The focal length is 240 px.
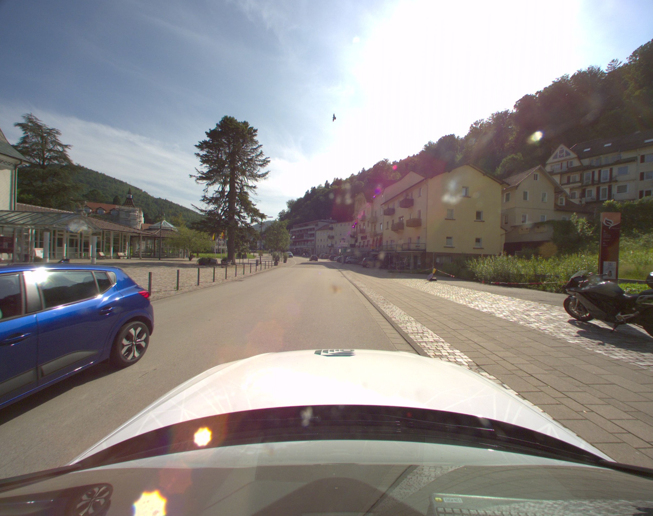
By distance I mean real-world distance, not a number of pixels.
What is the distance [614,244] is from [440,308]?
104 feet

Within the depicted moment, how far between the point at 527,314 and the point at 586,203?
58.7 m

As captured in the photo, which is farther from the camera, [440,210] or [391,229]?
[391,229]

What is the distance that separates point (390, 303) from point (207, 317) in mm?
5498

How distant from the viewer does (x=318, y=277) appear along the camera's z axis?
61.2ft

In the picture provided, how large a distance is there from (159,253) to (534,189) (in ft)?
196

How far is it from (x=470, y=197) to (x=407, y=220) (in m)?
8.84

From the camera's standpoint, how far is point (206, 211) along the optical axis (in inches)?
1153

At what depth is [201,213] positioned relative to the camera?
96.3ft

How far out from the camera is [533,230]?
34.8 m

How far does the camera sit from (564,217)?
3888 cm

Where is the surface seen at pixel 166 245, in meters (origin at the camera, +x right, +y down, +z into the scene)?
(-26.81, -1.77, 39.79)

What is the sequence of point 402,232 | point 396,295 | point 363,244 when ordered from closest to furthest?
point 396,295 → point 402,232 → point 363,244

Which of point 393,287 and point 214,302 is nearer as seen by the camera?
point 214,302

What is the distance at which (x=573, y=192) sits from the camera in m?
47.5

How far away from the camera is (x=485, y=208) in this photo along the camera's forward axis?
3369 cm

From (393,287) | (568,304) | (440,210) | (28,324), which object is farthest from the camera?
(440,210)

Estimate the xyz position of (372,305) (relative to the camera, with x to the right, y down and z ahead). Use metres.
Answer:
(1.36, 1.57, 7.98)

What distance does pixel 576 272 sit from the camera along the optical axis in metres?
5.64

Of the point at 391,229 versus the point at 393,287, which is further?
the point at 391,229

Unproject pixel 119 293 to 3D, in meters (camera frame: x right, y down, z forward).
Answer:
(-2.98, 0.51, 3.44)

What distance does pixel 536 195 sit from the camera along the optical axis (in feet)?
125

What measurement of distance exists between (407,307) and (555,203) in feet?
152
